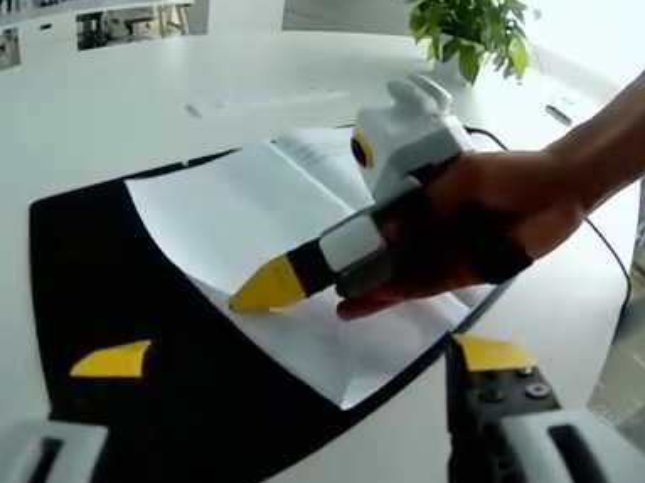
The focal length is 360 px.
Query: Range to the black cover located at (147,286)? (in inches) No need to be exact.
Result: Roughly 10 inches from the viewpoint.
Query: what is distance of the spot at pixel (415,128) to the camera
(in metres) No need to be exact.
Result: About 0.20 metres from the camera.
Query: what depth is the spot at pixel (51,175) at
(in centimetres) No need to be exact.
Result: It's 32 centimetres away.
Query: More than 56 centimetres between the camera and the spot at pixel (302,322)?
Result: Nope
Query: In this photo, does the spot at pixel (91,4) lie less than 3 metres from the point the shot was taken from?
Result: Yep
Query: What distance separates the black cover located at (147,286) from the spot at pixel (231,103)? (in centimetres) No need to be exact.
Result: Around 38 centimetres.
